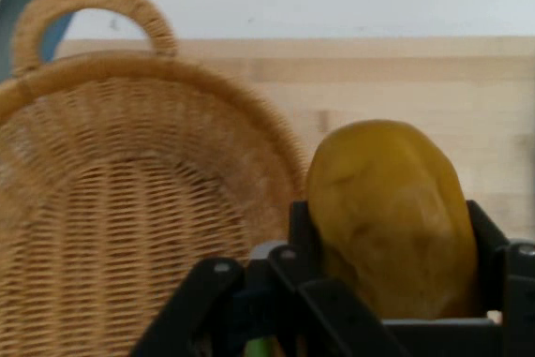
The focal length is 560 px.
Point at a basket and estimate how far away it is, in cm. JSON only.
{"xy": [120, 197], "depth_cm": 40.3}
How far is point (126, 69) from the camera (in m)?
0.39
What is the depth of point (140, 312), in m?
0.37
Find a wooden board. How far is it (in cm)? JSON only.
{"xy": [391, 86], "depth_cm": 44.4}
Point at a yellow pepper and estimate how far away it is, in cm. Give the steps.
Location: (389, 216)
Edge pixels: (322, 239), (467, 206)
Size in pixels = √((467 − 322)² + (239 − 206)²) = 149 px
True size ≈ 4.1 cm
Distance = focal length × true size / size in pixels = 560 × 4.1 / 149 = 15.4 cm
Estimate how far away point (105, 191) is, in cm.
40.5
